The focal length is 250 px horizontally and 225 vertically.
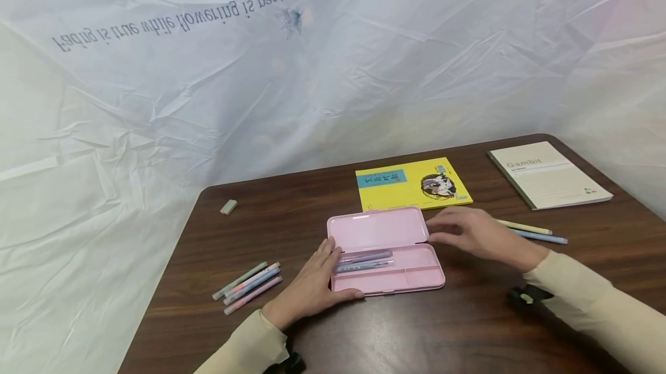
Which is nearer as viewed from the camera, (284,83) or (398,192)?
(284,83)

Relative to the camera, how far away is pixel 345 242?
51.9cm

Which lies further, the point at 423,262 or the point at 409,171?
the point at 409,171

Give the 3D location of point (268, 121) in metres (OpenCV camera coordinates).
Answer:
(-0.157, -0.178, 0.607)

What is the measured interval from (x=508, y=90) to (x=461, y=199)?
291 mm

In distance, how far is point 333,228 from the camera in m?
0.534

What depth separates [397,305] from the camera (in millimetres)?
432

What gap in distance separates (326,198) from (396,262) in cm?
24.9

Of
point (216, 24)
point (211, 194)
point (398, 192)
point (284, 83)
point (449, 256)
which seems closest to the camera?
point (216, 24)

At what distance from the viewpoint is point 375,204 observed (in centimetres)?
58.5

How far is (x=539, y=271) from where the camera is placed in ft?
1.062

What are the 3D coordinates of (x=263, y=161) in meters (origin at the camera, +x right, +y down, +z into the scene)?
(-0.193, -0.078, 0.700)

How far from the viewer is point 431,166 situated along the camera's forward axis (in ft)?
2.072

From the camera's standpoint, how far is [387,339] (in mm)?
399

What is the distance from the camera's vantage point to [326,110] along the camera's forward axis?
567 mm

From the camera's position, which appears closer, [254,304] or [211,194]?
[254,304]

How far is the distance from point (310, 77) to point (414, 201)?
0.375 m

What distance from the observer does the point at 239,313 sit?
18.64 inches

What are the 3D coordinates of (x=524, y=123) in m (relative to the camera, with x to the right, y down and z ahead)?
(0.488, -0.180, 0.630)

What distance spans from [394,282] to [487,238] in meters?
0.179

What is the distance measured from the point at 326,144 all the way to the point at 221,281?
420 mm

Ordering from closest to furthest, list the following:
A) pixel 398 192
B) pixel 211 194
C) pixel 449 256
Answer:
pixel 449 256 < pixel 398 192 < pixel 211 194

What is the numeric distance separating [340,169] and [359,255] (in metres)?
0.291
